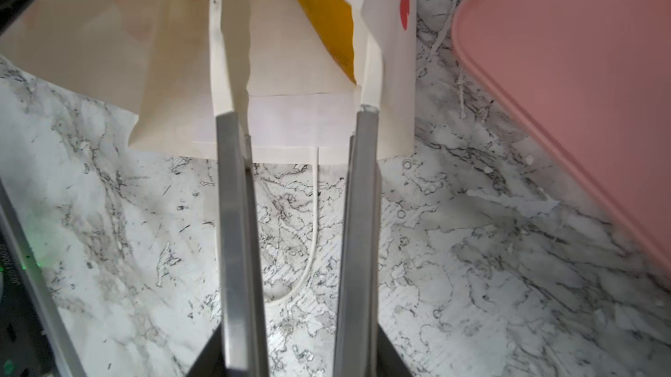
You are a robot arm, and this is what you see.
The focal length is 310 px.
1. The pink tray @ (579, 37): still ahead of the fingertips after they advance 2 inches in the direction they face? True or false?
true
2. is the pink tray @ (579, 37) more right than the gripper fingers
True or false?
true
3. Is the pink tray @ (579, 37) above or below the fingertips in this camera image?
above
